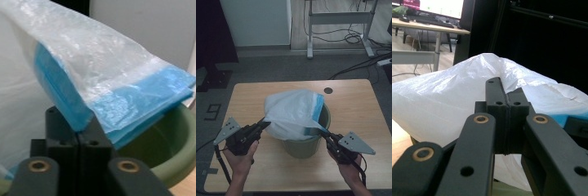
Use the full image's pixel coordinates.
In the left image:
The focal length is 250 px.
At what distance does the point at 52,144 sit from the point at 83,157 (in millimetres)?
10

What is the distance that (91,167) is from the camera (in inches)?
3.11

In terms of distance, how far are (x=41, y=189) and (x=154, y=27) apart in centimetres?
184.2

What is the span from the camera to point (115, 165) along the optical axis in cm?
7.2

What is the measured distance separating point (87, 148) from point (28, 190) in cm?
2.6

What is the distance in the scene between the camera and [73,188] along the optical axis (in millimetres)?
80

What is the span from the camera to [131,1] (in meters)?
1.806

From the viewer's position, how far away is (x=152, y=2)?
1759mm

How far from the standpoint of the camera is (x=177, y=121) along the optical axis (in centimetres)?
20.1

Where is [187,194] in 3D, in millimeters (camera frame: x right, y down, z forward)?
(135, 150, 418)

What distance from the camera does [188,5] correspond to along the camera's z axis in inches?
66.81

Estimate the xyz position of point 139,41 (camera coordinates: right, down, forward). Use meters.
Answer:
(0.274, -0.390, 1.857)

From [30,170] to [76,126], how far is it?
30 millimetres

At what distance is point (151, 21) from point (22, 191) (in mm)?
1850

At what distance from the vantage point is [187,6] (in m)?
1.699

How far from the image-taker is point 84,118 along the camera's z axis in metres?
0.092

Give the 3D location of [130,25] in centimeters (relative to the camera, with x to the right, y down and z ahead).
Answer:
(21.1, -50.3, 185.2)
